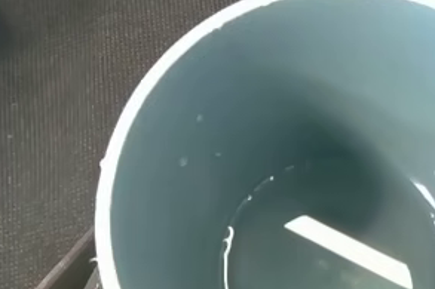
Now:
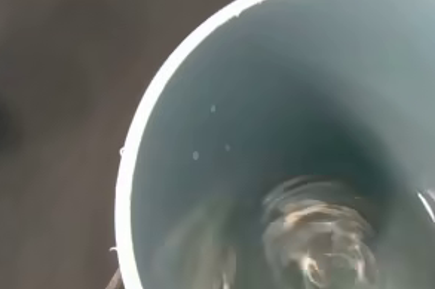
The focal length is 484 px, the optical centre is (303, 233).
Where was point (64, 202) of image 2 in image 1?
[63, 119]
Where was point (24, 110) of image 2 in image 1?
[18, 6]
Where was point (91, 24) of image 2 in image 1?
out of view
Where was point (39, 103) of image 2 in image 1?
out of view
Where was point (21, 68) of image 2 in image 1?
out of view
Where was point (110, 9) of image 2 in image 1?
out of view
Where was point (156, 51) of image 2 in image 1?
out of view
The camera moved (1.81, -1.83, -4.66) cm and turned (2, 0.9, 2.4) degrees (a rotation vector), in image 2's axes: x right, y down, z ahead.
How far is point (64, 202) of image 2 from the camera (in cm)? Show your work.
Same point in image 1: (63, 119)
Lens distortion: small
Without the rotation = (63, 119) rotated by (-2, -0.9, -2.4) degrees = (51, 146)
Parallax in y = 146 - 202 = -56 px
Pixels from centre = 146 - 233 = -87 px
Depth = (focal length * move down - pixels from centre * move ahead) / parallax = (484 * (-1.83) - (-87) * (-4.66)) / (-56) = (-885.72 - 405.42) / (-56) = -1291.14 / (-56) = 23.1 cm
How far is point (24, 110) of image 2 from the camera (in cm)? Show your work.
Same point in image 1: (18, 6)
Lens distortion: too large to triangulate
Depth ≈ 24.2 cm
